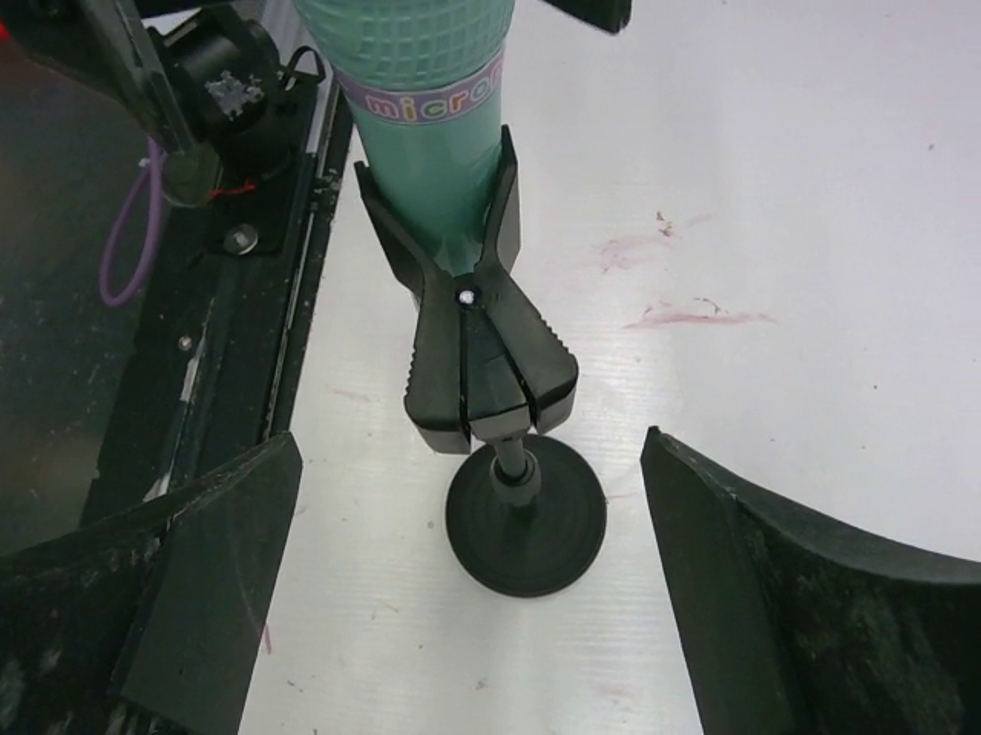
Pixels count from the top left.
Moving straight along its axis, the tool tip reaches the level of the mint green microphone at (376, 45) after 0.03 m.
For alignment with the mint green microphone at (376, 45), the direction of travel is left.
